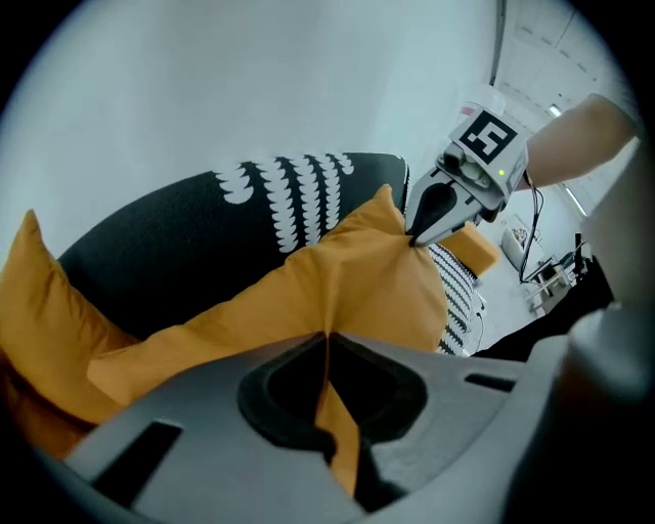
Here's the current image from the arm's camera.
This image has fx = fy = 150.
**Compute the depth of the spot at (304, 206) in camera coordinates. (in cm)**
31

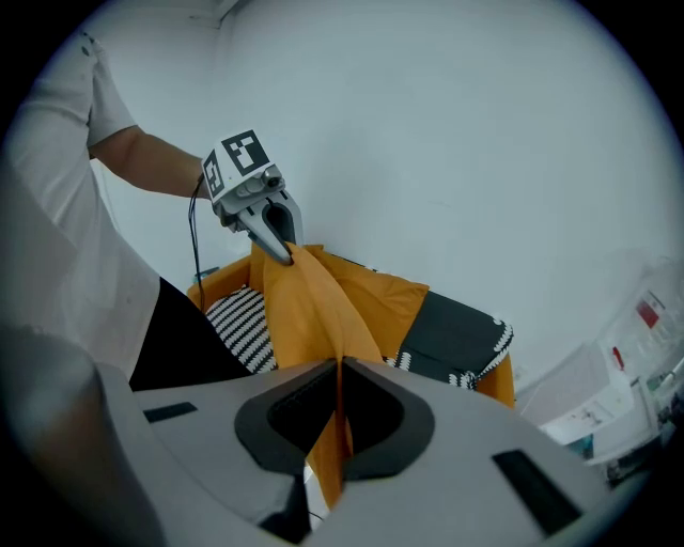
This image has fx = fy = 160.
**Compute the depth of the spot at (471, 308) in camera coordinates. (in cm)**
63

